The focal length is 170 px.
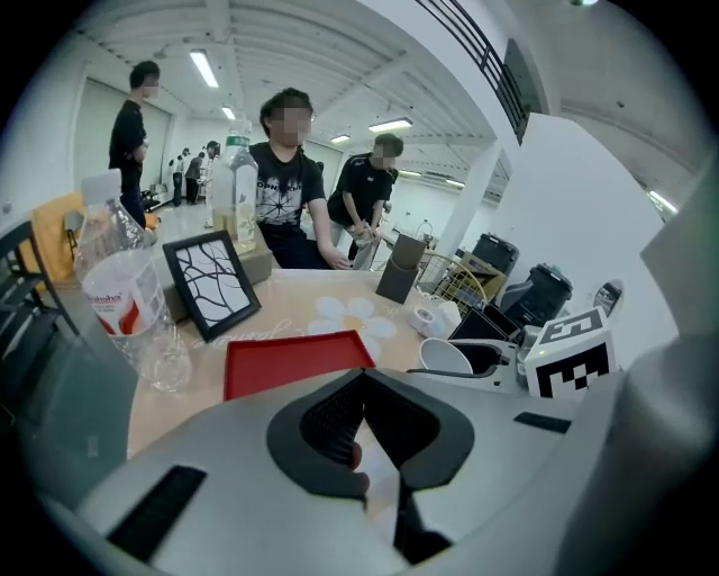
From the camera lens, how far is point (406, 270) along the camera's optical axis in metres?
0.409

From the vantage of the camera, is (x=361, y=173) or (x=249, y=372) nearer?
(x=249, y=372)

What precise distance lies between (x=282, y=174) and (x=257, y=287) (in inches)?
22.90

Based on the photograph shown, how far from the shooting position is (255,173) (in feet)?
0.792

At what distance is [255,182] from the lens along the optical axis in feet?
0.823

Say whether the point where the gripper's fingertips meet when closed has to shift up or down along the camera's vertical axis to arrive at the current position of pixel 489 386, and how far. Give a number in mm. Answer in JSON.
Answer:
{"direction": "down", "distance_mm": 34}

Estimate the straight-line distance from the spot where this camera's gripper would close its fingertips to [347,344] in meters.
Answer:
0.163

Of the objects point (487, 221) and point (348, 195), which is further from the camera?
point (487, 221)

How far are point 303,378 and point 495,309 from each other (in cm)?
36.9

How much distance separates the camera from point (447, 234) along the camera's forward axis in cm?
226.6

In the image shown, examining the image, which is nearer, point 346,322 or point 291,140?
point 346,322

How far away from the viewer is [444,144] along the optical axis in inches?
100.61

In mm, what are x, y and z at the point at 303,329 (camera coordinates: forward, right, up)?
(273, -95, -71)

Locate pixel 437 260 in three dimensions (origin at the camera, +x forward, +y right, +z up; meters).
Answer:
(2.389, 1.148, 0.396)

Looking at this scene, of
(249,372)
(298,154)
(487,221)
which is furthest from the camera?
(487,221)

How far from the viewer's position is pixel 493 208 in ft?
11.347

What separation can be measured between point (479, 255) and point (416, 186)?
3634 mm

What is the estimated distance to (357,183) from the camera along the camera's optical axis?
3.898 ft

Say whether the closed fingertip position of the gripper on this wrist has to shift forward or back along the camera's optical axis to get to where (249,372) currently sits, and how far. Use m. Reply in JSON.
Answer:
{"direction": "forward", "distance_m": 0.067}

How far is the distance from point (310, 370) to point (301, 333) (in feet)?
0.235

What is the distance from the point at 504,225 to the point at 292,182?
2967 mm

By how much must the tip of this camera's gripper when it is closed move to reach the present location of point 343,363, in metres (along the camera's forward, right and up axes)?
(0.124, -0.033, -0.059)

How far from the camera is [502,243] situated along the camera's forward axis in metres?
1.742

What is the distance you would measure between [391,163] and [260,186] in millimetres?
954

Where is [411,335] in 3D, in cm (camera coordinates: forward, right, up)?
(33.9, 10.7, -10.2)

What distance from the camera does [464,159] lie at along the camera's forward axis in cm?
287.6

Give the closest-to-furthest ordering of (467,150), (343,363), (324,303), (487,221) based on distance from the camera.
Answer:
1. (343,363)
2. (324,303)
3. (467,150)
4. (487,221)
